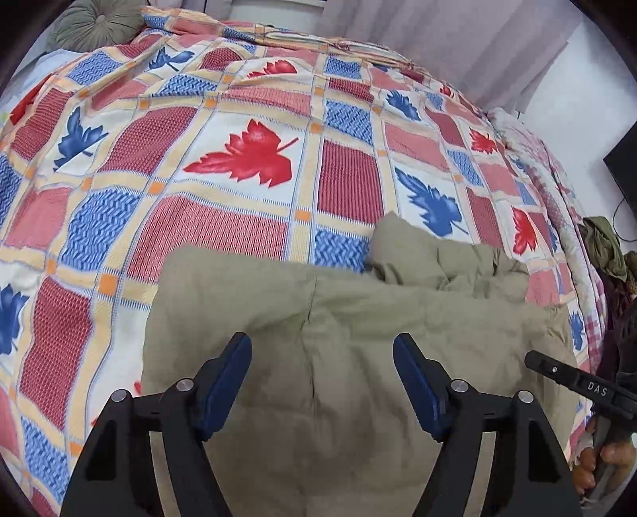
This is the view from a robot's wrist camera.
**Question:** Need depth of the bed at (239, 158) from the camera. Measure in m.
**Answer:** 0.282 m

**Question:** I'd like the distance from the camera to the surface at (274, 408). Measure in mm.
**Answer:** 126 mm

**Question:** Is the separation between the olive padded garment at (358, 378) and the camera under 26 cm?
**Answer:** yes

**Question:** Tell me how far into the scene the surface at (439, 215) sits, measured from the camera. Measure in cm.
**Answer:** 35.1 cm

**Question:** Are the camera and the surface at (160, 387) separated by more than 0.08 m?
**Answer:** yes

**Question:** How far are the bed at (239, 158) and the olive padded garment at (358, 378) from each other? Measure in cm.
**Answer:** 28.5 cm

